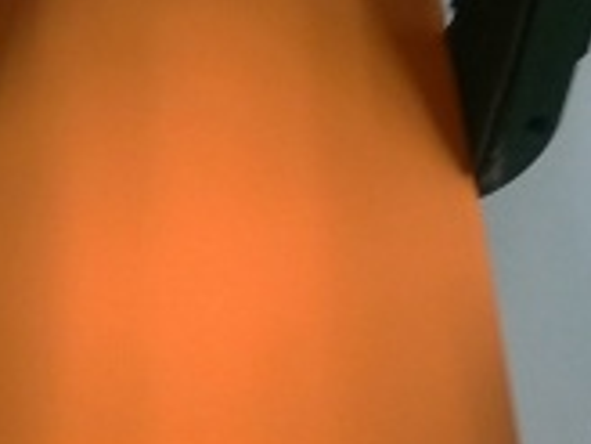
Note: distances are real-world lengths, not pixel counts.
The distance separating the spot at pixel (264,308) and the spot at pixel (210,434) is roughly 1.5 cm.
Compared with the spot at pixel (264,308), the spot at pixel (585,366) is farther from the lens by 10.5 cm.
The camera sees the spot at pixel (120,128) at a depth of 9.2 cm.
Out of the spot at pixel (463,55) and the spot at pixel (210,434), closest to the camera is the spot at pixel (210,434).
